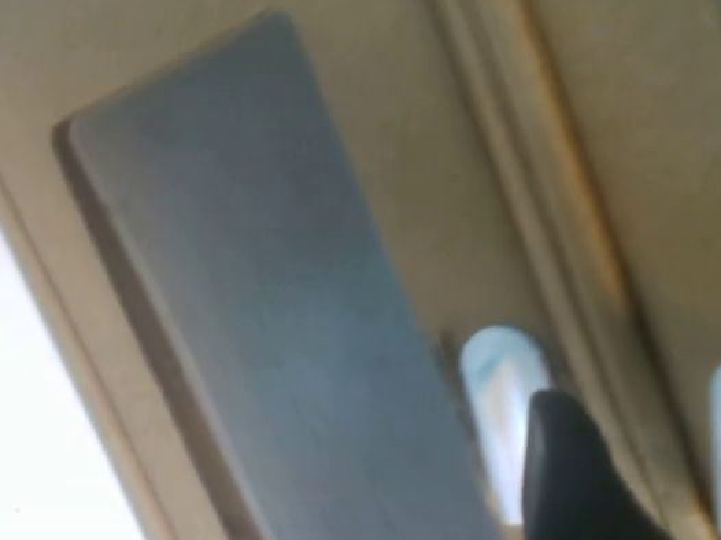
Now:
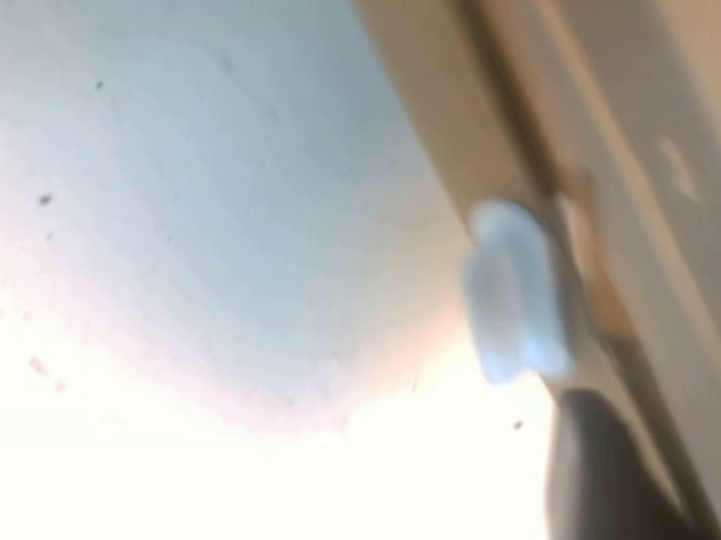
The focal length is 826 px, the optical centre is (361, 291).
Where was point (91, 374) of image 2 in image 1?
out of view
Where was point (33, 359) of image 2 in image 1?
out of view
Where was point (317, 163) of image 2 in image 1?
out of view
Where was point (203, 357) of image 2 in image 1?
out of view
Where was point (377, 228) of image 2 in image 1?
out of view
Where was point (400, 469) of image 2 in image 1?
out of view
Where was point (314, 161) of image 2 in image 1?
out of view
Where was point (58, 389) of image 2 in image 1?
out of view
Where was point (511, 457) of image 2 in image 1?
out of view
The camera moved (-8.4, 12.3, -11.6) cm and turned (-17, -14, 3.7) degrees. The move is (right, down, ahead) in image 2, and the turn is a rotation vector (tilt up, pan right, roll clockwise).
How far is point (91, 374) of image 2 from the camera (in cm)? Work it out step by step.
Same point in image 1: out of view, so can't triangulate
Estimated depth ≈ 23.3 cm
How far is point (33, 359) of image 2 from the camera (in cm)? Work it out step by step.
Same point in image 1: out of view, so can't triangulate
Estimated depth ≈ 22.4 cm
